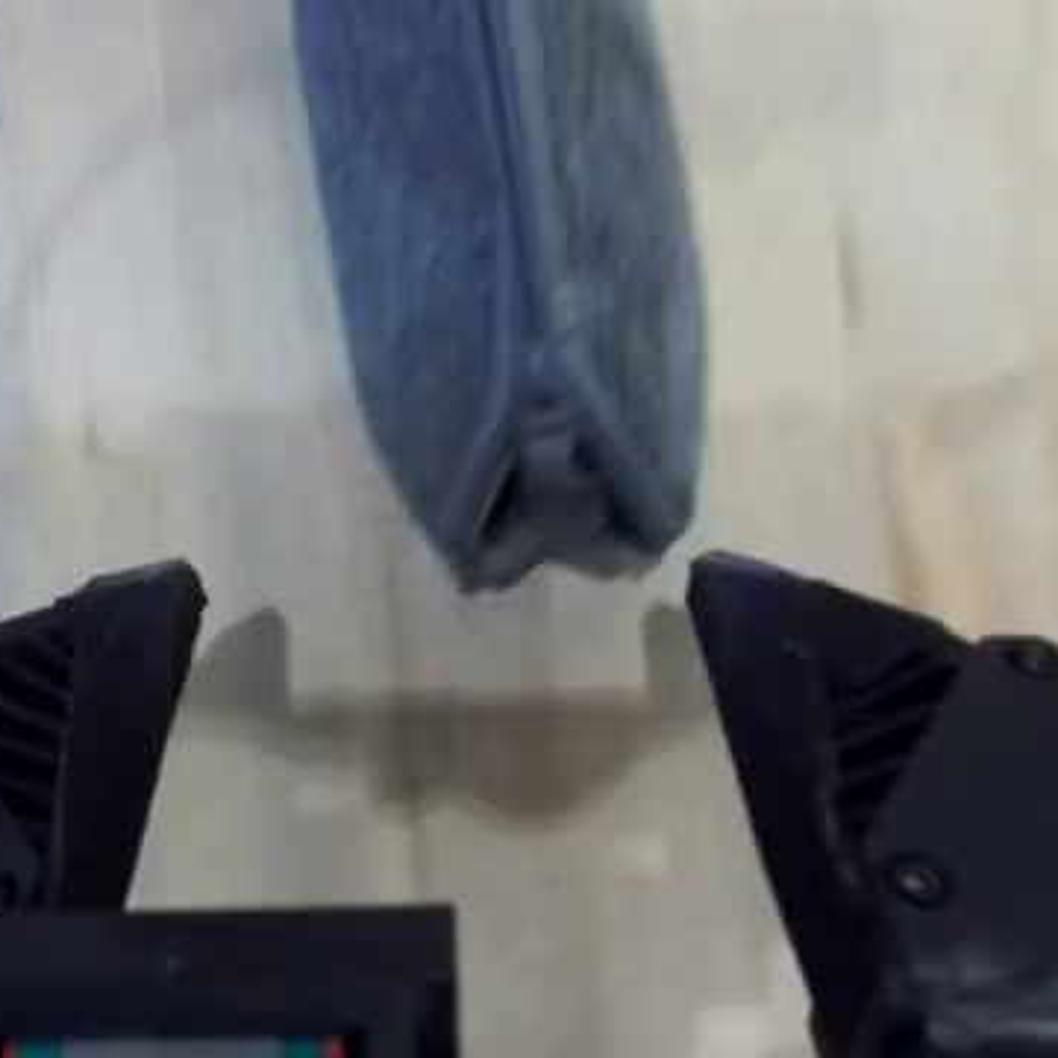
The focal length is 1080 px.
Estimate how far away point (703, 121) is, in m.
0.30
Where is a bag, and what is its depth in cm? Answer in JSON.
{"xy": [512, 265], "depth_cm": 21.0}
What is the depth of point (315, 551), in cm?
28.9
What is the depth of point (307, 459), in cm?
29.1
